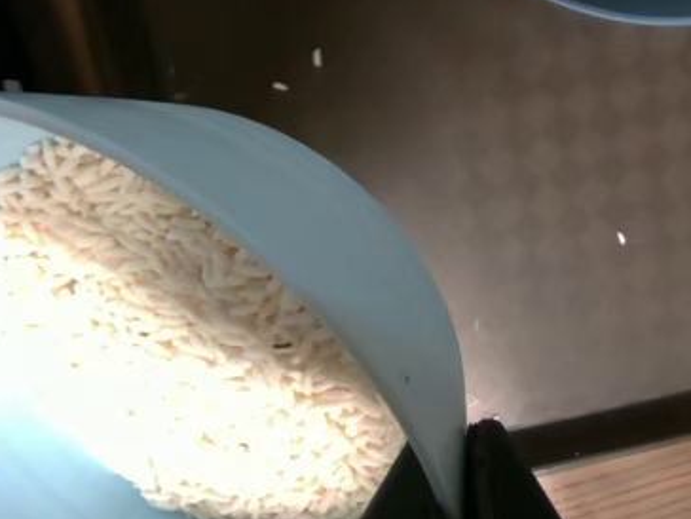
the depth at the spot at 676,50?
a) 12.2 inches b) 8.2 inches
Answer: b)
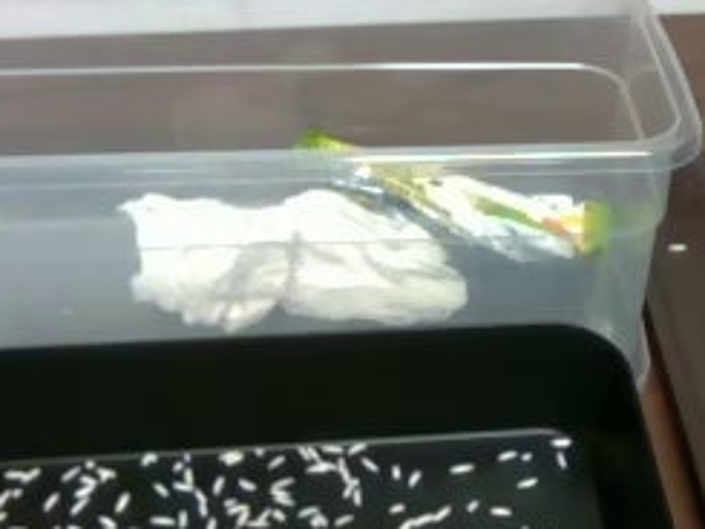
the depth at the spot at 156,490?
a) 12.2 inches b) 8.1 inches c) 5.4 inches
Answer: a)
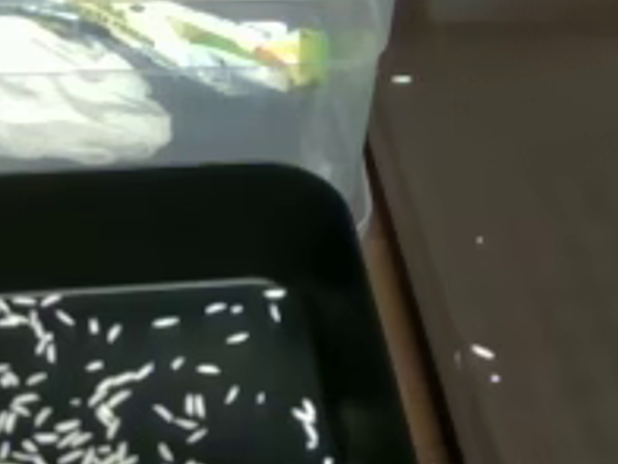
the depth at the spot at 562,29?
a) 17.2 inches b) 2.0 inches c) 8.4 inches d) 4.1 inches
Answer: a)
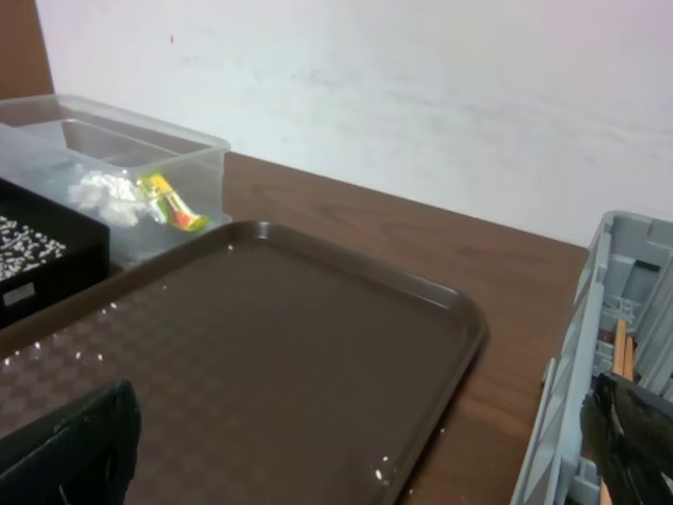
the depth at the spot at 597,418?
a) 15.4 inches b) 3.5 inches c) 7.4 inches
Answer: b)
